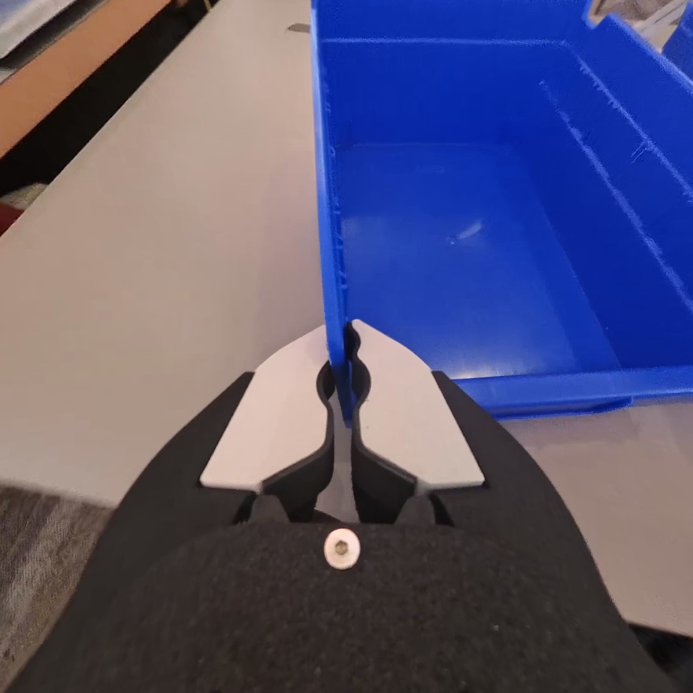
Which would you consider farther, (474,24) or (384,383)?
(474,24)

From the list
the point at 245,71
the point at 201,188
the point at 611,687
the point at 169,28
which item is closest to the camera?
the point at 611,687

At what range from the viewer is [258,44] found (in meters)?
0.382

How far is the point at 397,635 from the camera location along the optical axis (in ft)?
0.132

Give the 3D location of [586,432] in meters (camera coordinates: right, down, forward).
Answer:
(0.150, 0.054, 0.182)

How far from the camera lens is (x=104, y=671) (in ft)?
0.122

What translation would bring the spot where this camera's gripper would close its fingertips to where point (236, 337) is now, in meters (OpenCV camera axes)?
(-0.076, 0.003, 0.059)

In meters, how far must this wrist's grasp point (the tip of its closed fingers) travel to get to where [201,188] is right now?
0.223

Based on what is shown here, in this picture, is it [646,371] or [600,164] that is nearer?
[646,371]

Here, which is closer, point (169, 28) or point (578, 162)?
point (578, 162)

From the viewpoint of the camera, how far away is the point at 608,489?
0.552ft

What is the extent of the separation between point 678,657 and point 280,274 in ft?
1.362

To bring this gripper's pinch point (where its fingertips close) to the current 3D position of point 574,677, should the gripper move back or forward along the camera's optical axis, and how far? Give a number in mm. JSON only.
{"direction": "back", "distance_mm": 106}

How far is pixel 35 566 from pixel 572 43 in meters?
1.341

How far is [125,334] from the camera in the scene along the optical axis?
0.201 metres

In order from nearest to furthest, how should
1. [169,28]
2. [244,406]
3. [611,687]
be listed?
[611,687] < [244,406] < [169,28]

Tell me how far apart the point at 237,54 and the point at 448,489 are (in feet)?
1.741

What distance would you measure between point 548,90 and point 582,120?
0.054 m

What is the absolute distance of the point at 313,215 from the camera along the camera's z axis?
25.5 centimetres

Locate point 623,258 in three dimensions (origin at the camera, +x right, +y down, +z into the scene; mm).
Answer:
(187, -59, 196)

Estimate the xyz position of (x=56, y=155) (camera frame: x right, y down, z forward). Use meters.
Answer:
(-0.308, -0.203, 0.308)

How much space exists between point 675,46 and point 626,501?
35.9 centimetres

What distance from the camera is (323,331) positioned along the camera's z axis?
116mm

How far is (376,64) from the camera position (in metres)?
0.239

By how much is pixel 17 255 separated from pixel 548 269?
0.418 m

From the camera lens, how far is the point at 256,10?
424mm

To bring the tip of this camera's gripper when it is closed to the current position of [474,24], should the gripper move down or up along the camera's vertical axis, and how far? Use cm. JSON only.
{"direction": "up", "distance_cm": 23.8}
